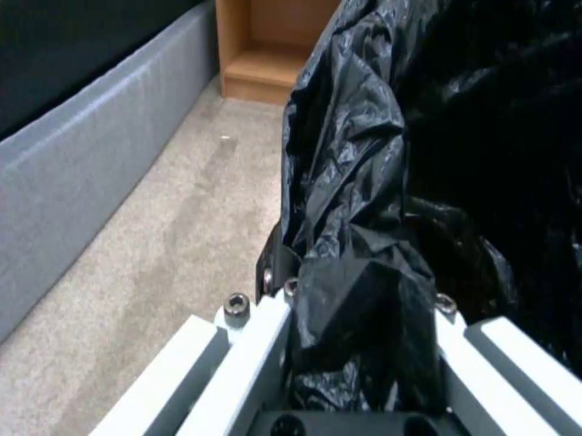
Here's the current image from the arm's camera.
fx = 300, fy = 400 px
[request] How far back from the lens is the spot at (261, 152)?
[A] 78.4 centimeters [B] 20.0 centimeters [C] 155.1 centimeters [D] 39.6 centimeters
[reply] [A]
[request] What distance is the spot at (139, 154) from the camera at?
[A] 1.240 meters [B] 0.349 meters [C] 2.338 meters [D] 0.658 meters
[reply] [D]
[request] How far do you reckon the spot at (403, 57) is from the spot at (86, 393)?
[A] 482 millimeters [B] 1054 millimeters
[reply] [A]
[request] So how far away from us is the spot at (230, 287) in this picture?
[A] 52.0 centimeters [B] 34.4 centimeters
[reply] [A]
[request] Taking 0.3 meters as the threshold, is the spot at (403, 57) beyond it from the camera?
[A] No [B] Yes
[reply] [A]
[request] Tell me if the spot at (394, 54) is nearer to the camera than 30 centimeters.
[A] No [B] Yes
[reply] [B]
